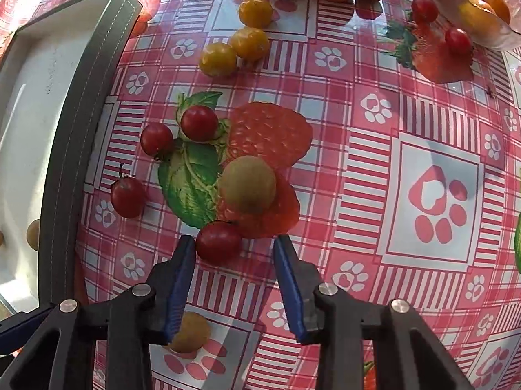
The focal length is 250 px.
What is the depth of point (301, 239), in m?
0.125
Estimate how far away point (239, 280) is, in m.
0.131
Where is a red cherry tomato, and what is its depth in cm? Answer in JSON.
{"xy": [218, 241], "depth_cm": 12.1}
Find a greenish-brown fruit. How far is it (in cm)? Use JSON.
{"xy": [248, 184], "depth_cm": 11.4}
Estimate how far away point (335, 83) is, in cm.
13.0
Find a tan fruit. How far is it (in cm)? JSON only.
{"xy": [191, 333], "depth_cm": 11.9}
